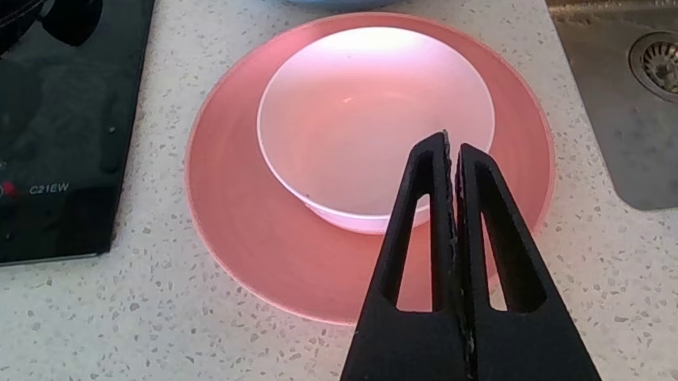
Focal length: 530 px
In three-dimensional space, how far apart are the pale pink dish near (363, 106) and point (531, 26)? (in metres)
0.144 m

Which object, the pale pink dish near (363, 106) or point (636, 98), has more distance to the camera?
point (636, 98)

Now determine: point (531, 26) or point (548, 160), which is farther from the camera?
point (531, 26)

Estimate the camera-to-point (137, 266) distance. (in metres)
0.272 m

